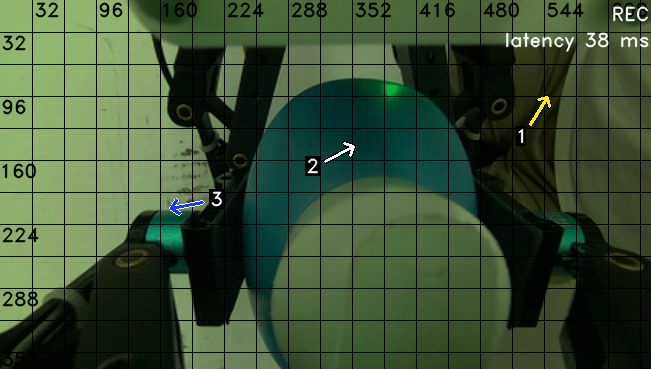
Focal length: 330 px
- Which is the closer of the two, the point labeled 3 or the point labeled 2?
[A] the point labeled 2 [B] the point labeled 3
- [A] the point labeled 2
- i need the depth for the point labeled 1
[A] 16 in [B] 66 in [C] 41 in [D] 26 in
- [A] 16 in
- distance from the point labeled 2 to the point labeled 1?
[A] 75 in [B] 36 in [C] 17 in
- [C] 17 in
